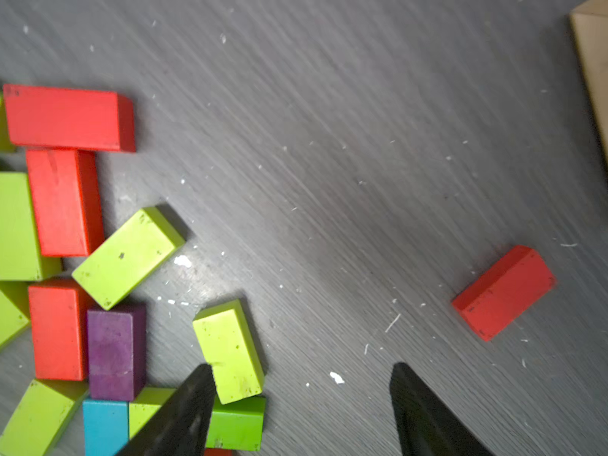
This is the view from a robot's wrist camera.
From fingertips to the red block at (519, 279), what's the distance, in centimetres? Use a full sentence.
Measured from the fingertips, the red block at (519, 279) is 15.9cm away.
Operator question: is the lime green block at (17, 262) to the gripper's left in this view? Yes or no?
Yes.
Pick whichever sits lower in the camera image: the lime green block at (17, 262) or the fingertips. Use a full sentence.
In the camera image, the fingertips appear lower than the lime green block at (17, 262).
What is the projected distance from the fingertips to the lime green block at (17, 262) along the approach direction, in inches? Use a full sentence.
Only counting the approach direction, the lime green block at (17, 262) is forward of the fingertip plane by 2.6in.
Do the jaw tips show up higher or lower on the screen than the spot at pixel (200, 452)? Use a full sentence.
The jaw tips are higher in the image.
